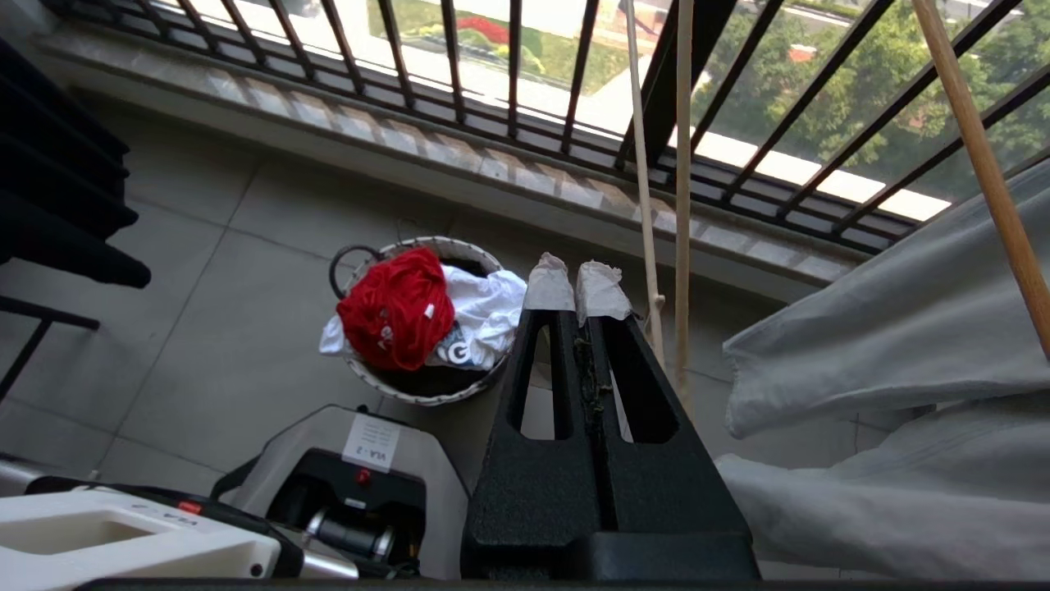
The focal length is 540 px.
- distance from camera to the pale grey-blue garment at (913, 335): 22.7 in.
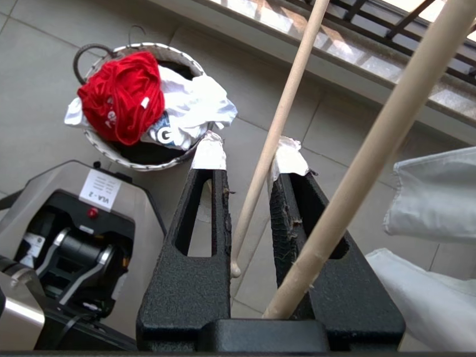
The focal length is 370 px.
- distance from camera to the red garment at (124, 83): 37.8 in.
